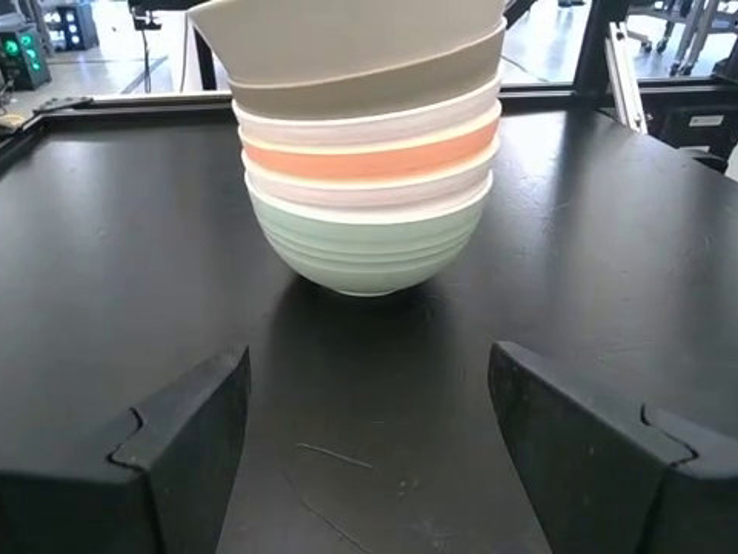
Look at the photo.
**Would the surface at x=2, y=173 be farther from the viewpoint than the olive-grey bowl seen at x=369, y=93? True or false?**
true

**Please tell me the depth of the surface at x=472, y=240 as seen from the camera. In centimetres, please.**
38.9

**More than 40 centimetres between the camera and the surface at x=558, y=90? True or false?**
true

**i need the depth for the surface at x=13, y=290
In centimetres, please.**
32.0

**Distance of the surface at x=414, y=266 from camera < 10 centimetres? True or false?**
false

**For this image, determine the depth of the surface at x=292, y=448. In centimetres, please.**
22.6

